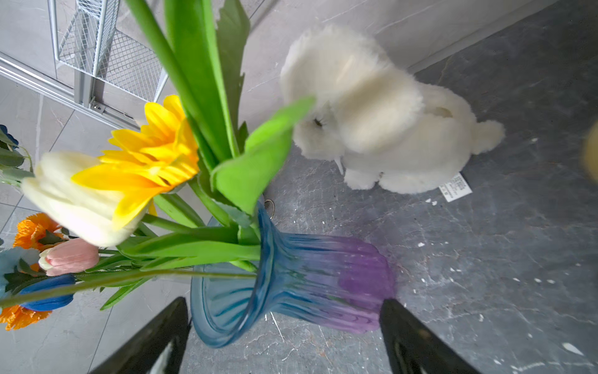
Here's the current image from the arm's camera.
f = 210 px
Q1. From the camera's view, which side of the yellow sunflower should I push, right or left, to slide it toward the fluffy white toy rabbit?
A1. left

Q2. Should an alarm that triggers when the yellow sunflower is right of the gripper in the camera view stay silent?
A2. yes

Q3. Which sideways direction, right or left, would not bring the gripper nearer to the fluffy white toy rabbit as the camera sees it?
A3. left

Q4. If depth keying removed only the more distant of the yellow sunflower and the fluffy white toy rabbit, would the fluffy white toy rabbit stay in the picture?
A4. no

